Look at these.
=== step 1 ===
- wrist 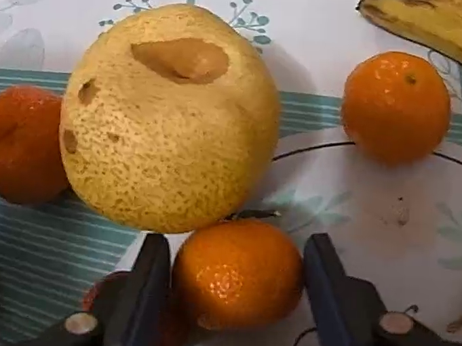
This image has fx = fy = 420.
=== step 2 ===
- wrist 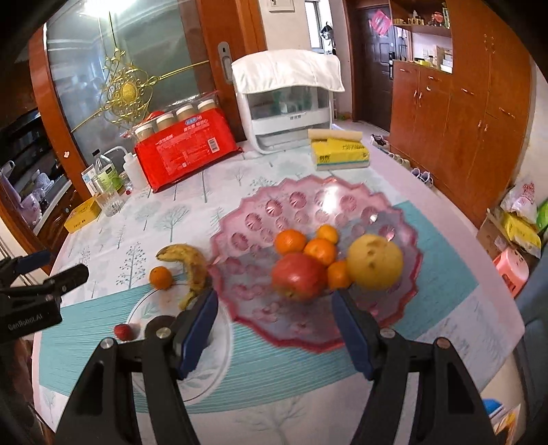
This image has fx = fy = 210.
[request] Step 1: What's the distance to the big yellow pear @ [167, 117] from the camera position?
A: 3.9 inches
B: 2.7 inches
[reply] A
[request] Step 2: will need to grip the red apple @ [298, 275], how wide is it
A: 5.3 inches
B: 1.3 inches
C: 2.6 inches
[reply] C
